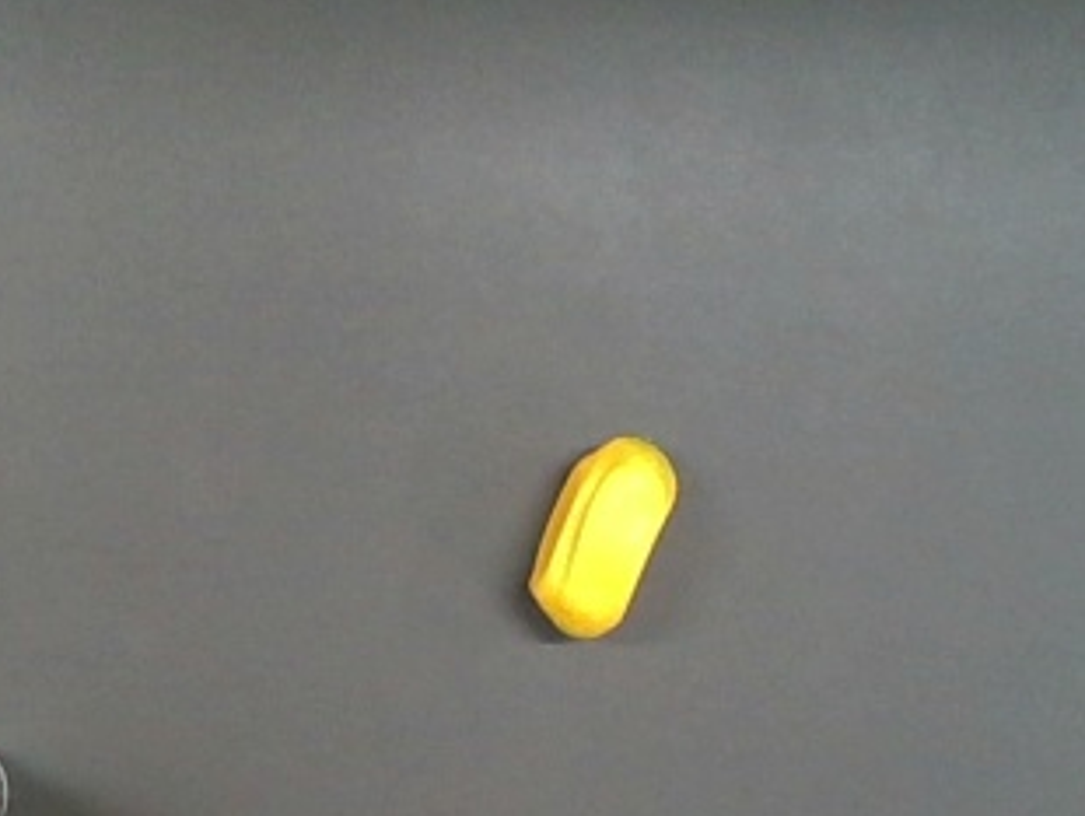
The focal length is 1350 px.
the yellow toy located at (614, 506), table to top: 2 inches
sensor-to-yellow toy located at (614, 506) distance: 21 inches
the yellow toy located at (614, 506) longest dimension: 3 inches
